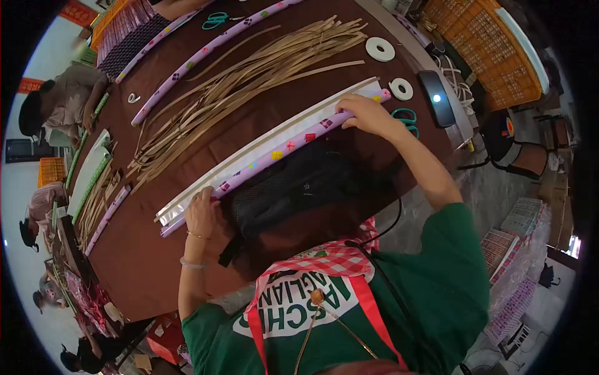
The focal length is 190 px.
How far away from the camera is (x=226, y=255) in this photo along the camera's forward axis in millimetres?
426

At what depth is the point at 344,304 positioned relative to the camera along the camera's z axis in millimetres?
209

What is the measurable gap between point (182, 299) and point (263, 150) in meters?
0.38

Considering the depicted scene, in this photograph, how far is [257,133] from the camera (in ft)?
1.40

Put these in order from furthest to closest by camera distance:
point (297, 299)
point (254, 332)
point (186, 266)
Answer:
point (186, 266) → point (297, 299) → point (254, 332)

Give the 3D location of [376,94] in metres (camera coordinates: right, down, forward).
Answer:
(0.191, -0.225, 0.373)

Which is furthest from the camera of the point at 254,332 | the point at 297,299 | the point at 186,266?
the point at 186,266

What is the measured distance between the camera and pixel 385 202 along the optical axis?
0.42 metres

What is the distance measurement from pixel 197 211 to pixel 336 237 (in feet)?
1.04

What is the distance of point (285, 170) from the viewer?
40.7 cm

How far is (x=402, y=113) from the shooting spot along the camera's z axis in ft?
1.27

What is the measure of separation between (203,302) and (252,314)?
197mm

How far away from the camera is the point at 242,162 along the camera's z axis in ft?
1.43

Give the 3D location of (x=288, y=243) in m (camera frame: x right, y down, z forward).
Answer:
(-0.012, 0.122, 0.432)

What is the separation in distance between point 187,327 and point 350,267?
34.6 cm

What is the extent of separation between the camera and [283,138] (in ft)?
1.38

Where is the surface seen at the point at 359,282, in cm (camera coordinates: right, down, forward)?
(8.0, 11.2, 20.5)

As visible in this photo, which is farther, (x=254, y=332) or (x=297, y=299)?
(x=297, y=299)

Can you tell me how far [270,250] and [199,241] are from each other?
0.543 feet

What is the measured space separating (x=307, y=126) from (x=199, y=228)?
0.32 metres

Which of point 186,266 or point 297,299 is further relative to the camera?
point 186,266

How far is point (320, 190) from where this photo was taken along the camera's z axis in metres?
0.41
